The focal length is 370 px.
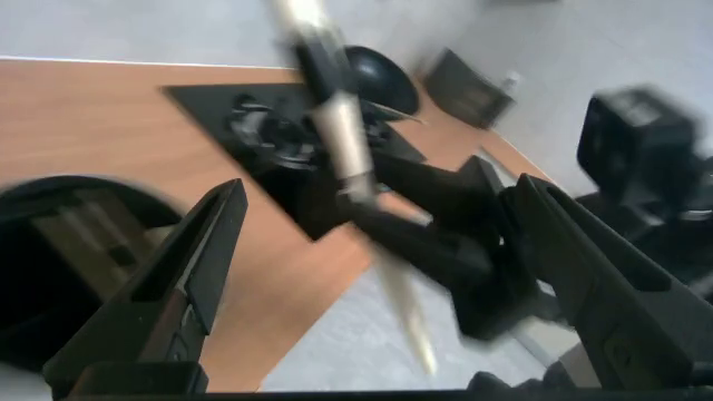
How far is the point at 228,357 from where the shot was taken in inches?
15.54

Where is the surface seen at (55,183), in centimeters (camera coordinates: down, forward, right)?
(-1.3, 21.1, -17.9)

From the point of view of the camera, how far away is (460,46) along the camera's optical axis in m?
2.160

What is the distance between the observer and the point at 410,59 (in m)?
1.804

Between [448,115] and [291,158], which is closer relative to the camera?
[291,158]

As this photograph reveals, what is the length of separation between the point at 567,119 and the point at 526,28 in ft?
1.819

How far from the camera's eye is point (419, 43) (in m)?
1.743

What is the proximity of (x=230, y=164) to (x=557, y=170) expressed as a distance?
79.85 inches

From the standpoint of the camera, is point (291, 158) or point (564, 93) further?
point (564, 93)

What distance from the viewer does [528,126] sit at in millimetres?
2107

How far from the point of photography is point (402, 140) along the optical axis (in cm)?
122.2

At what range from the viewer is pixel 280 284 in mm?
508

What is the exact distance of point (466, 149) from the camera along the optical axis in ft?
5.462

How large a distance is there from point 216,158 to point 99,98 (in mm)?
188

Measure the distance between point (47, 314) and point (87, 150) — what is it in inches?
15.07

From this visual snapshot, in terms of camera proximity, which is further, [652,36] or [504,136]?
[504,136]

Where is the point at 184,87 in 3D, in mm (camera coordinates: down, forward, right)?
(-226, 688, -331)
